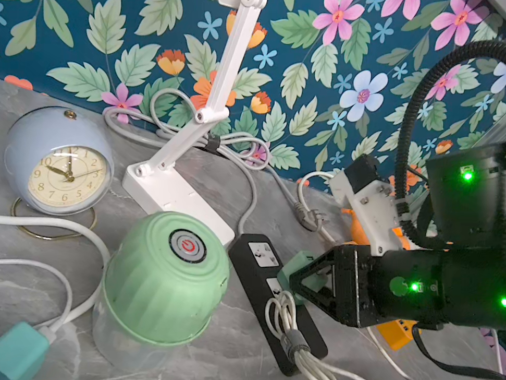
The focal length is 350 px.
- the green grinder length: 12.3 cm
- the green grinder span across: 8.1 cm
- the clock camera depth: 28.8 cm
